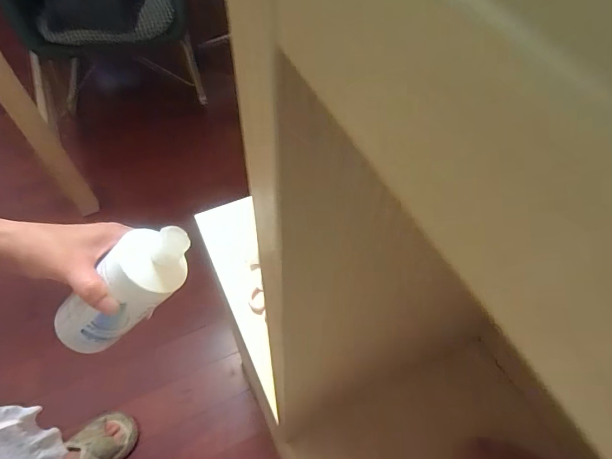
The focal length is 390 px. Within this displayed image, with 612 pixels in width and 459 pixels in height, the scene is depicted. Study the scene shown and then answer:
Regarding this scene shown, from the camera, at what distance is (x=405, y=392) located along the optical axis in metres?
0.438

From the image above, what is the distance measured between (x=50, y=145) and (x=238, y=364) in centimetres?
88.7

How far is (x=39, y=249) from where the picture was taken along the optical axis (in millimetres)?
327

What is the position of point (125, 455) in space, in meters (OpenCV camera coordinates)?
(-0.483, 0.606, 1.052)

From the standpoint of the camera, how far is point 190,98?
1759 mm

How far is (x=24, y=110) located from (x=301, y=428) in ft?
3.927

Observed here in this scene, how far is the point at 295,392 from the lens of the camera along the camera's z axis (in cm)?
45.0

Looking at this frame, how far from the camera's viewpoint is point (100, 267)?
338mm

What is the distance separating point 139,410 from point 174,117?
1234 millimetres

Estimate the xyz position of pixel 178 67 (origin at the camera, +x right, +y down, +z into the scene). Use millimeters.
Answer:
(-542, -687, 1670)

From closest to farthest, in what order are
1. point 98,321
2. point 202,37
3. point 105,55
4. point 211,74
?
point 98,321, point 105,55, point 202,37, point 211,74

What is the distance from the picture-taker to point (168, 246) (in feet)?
1.081

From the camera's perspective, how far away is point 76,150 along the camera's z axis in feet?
5.675

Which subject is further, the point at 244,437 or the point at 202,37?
the point at 202,37

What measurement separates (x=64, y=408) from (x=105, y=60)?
1.328m

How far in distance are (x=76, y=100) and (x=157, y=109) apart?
1.078 feet

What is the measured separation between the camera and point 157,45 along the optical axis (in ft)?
5.242

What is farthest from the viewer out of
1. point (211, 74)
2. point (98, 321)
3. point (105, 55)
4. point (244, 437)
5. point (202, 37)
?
point (211, 74)

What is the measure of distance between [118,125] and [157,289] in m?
1.704

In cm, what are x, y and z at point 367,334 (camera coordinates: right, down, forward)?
(6.9, 11.8, 44.4)

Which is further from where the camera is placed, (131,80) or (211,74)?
(211,74)

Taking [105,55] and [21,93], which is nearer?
[21,93]

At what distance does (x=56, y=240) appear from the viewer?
0.338 meters
